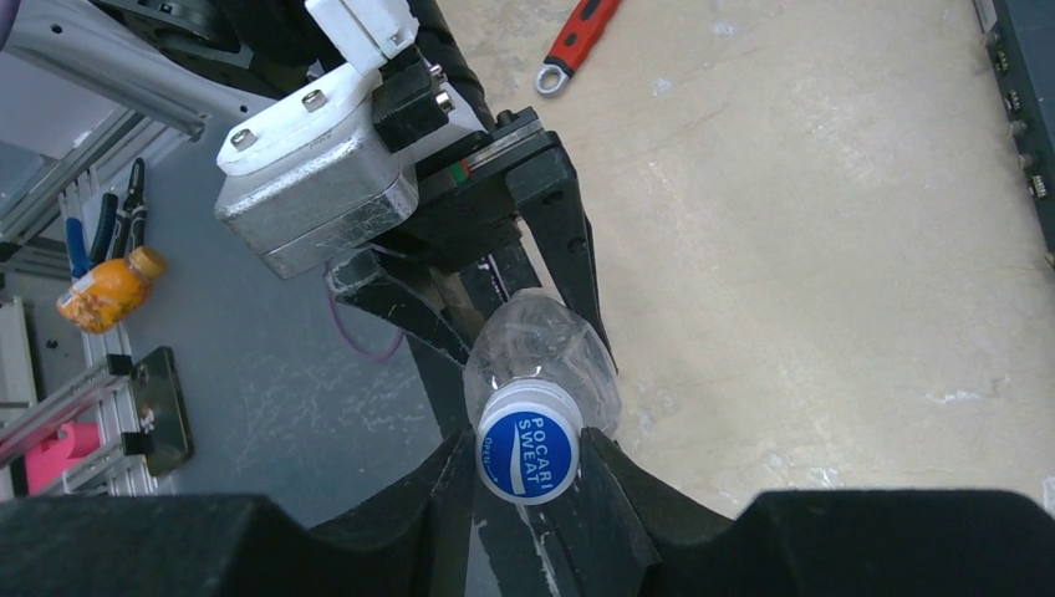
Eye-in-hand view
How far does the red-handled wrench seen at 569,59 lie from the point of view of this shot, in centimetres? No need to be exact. It's about 51 cm away.
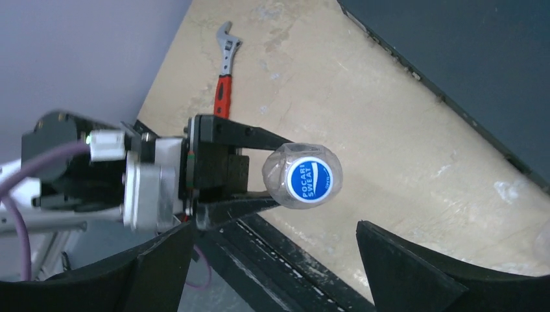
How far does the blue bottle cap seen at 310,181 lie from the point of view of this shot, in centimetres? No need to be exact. It's about 18 cm away.
